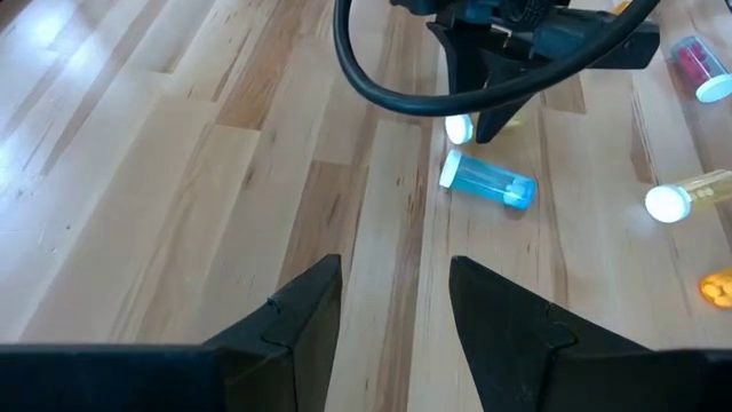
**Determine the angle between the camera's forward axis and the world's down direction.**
Roughly 29 deg

